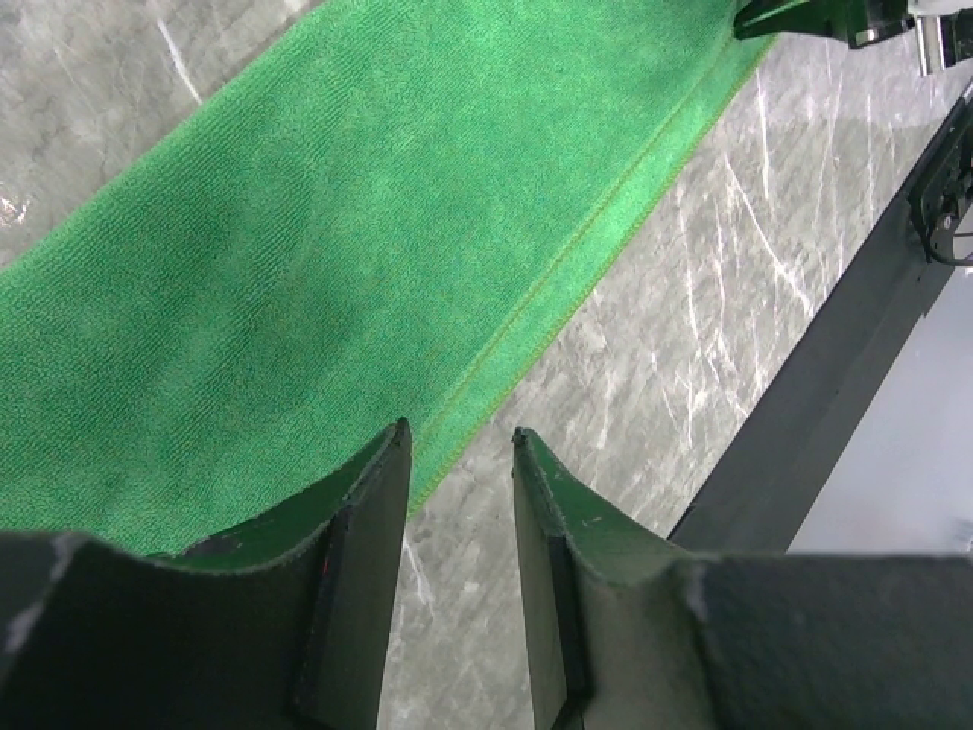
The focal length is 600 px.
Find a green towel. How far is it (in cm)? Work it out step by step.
Position in the image: (356, 247)
Opposite edges: (223, 90), (490, 410)
Span in the image = sqrt((490 - 223)**2 + (410 - 90)**2) = 417 px
Actual span ~ 15.2 cm
Distance = focal length * actual span / span in the image = 600 * 15.2 / 417 = 21.9 cm
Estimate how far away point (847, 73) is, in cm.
37.8
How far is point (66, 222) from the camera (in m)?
0.16
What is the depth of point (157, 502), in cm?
18.6
